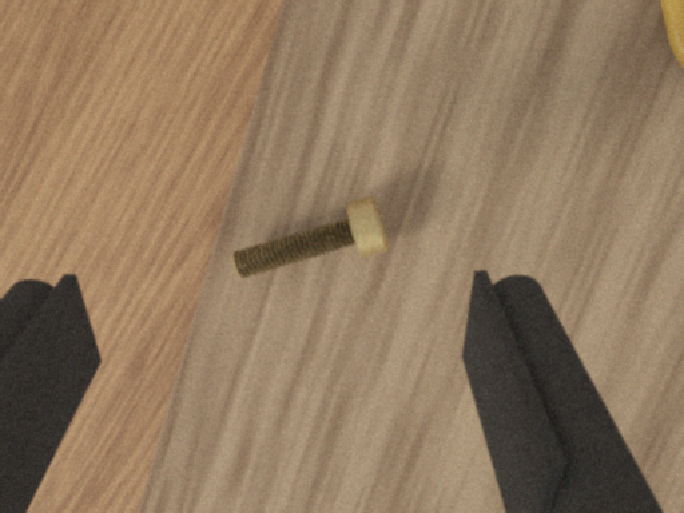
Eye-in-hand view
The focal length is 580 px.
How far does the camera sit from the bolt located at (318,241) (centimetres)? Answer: The camera is 15.0 cm from the bolt located at (318,241).
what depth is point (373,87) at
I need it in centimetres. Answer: Approximately 15.3 cm.
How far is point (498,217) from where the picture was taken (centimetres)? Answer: Estimated at 15.5 cm.
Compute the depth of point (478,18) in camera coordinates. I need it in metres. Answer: 0.148 m, roughly.
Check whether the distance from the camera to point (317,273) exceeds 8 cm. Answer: yes
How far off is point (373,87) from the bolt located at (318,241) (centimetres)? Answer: It comes to 4.3 cm.
